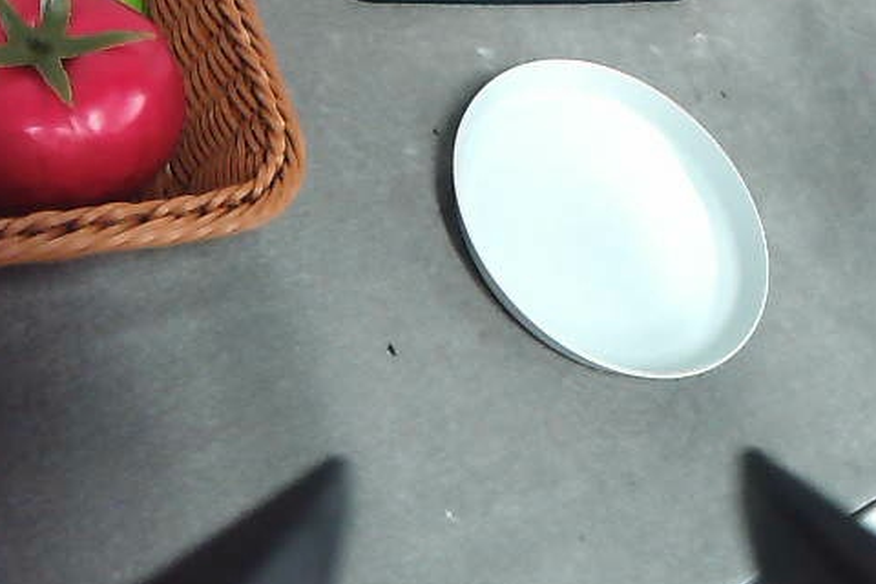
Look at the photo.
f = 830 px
(1) If this photo were printed as a transparency, would the tomato near x=28, y=148 appear on the left or right when viewed face-down?
a) left b) right
Solution: b) right
(2) Measuring sideways from the tomato near x=28, y=148, which edge of the frame, right or left, could a ruler reach only in the longest distance?
a) left b) right
Solution: b) right
